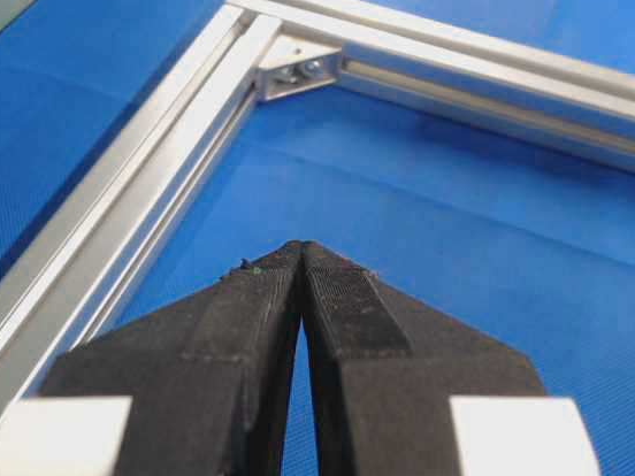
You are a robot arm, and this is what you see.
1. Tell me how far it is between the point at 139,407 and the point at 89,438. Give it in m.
Approximately 0.006 m.
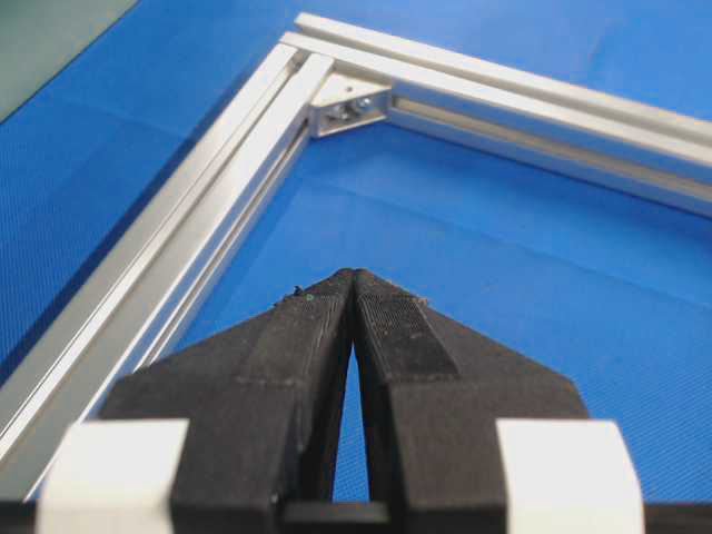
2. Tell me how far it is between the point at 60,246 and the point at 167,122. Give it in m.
Approximately 0.091 m.
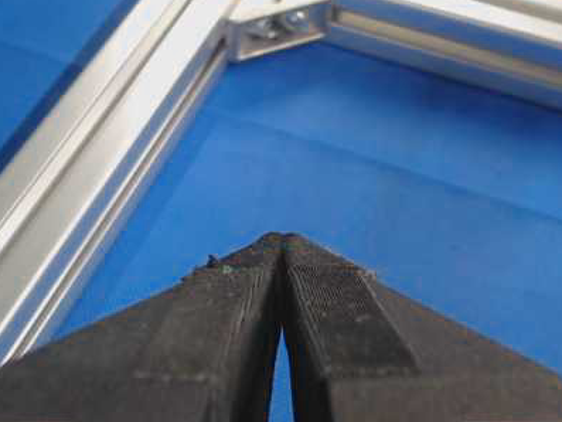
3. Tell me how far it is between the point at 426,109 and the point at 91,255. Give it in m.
Approximately 0.141 m.
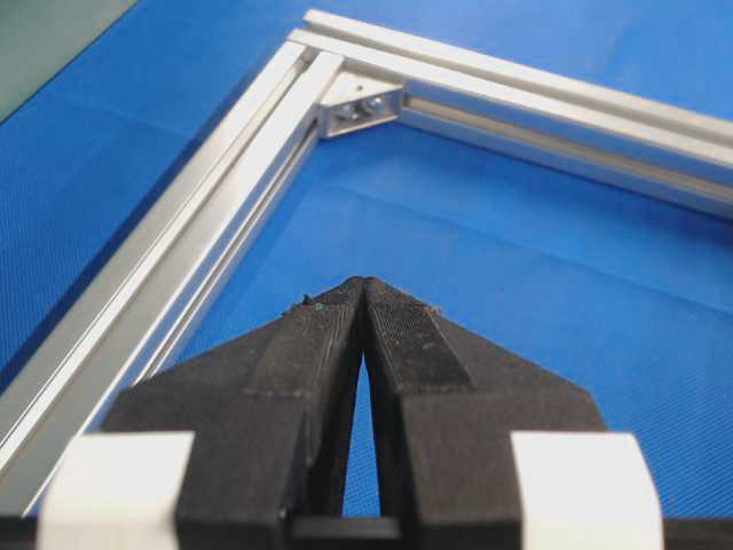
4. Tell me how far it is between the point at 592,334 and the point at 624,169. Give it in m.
Approximately 0.096 m.
